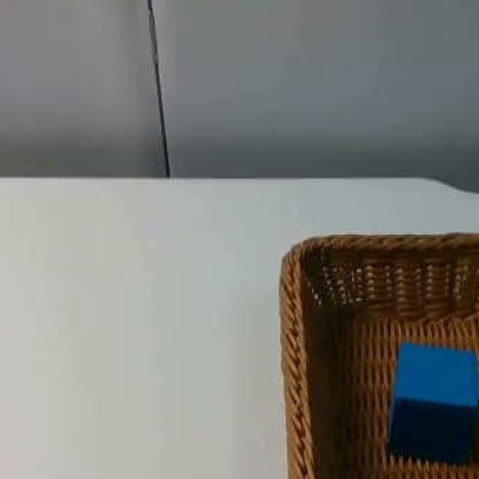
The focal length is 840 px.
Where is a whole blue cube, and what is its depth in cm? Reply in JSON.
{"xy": [434, 407], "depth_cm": 50.3}
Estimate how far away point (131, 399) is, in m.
0.588
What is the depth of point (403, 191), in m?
0.799
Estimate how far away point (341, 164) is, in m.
0.854
